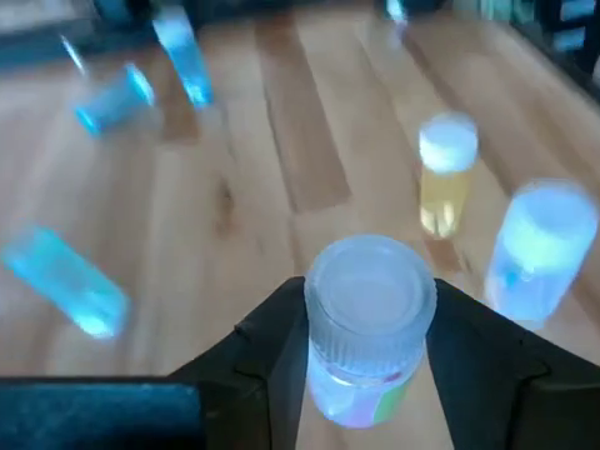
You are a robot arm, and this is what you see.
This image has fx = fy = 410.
Q1. how far away is the capped bottle at (364, 328) from the camera in this shot
Report lengths in centimetres. Just the number.
A1. 8.9

Q2. how far away is the yellow bottle at (445, 175) from the camera in this shot
Report lengths in centimetres. Just the number.
A2. 18.6

Q3. how far away is the surface at (70, 346) from the camera in this shot
Report lengths in centimetres. Just the number.
A3. 22.1

Q4. how far away is the surface at (101, 174) from the camera in this shot
Report lengths in centimetres. Just the number.
A4. 31.7

Q5. how far away is the surface at (156, 289) from the camera in this shot
Report lengths in centimetres. Just the number.
A5. 23.5

Q6. how far away is the surface at (416, 80) from the camera in this shot
Report lengths in centimetres. Just the number.
A6. 32.2

Q7. From the camera, how far is the surface at (316, 351) in centimetres? Just the number.
A7. 9.9

Q8. Work out how far the surface at (34, 69) is from the camera's viewpoint. Report lengths in centimetres. Just the number.
A8. 46.1

